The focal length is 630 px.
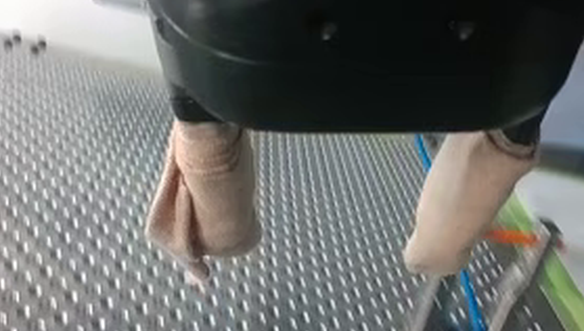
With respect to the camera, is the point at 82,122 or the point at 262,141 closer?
the point at 82,122

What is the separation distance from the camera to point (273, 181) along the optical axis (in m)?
0.590

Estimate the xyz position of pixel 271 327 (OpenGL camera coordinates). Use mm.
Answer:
(-13, -100, -387)

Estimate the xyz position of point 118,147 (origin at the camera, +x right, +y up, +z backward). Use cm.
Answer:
(-15.5, 1.6, -57.3)

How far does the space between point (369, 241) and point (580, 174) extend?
0.499 meters

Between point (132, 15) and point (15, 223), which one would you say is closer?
point (15, 223)

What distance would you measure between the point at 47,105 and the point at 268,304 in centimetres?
34.0

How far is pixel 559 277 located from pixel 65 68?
56.4cm

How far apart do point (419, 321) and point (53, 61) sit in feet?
2.136

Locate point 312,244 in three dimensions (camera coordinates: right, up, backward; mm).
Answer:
(16, -62, -497)

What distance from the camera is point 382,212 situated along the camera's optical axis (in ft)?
1.915

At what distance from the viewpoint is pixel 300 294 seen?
428 mm

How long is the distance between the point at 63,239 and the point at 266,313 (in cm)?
14.4

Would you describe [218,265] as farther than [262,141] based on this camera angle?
No

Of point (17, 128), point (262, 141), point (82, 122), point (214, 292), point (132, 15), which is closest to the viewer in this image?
point (214, 292)

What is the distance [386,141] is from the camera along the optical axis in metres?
0.786

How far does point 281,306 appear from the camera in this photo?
16.10 inches

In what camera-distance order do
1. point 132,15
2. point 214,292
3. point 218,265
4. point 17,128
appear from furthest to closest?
point 132,15 → point 17,128 → point 218,265 → point 214,292

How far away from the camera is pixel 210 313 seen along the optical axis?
0.385 meters

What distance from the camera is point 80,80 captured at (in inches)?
28.02

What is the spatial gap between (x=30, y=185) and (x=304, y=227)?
211 mm

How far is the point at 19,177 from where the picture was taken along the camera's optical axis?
483 millimetres

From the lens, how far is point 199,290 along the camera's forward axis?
0.405 meters
